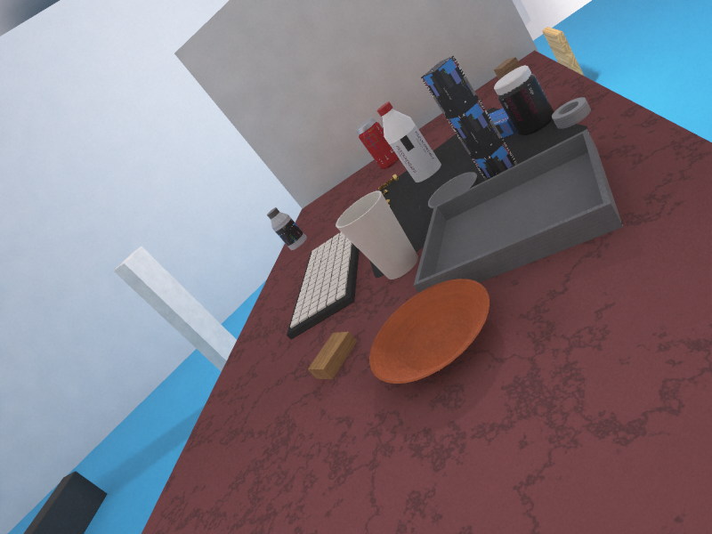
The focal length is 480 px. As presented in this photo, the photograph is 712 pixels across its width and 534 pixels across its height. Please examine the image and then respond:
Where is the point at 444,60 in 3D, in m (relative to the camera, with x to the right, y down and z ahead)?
(0.124, -0.288, 0.671)

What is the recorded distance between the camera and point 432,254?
0.665 metres

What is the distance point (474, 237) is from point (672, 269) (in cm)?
27.5

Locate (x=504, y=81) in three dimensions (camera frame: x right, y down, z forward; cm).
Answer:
(24.5, -30.7, 79.5)

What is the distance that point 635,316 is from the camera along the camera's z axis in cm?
39.1

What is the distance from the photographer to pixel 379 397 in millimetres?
521

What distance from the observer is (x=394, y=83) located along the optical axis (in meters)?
1.325

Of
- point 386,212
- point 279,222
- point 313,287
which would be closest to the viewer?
point 386,212

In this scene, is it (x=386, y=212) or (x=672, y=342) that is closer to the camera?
(x=672, y=342)

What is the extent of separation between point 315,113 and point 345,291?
0.798 m

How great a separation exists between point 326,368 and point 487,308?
0.228 meters

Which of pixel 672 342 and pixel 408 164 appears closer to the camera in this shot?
pixel 672 342

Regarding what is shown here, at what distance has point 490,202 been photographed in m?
0.706

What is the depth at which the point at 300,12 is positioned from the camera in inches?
49.62

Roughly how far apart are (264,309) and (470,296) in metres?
0.557

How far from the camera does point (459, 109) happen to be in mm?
678

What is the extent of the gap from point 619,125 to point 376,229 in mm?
356

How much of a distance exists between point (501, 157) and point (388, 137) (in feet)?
0.973

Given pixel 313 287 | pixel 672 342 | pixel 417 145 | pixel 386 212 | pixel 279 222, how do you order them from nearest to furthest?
1. pixel 672 342
2. pixel 386 212
3. pixel 313 287
4. pixel 417 145
5. pixel 279 222

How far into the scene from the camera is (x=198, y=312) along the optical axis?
260.5 centimetres

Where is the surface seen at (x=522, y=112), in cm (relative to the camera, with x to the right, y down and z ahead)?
(27.5, -25.5, 79.2)

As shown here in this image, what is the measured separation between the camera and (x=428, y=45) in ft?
4.165

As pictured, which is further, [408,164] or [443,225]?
[408,164]
